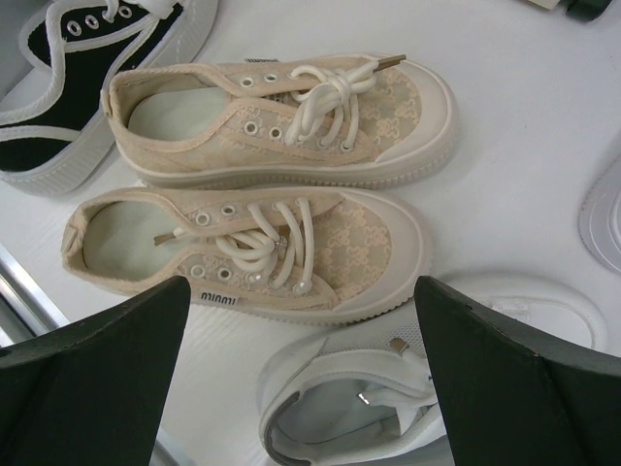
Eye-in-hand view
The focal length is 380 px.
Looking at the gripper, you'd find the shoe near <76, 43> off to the left in this shot.
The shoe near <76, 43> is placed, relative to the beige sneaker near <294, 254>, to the left in this shot.
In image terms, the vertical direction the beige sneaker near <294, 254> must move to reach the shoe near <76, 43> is up.
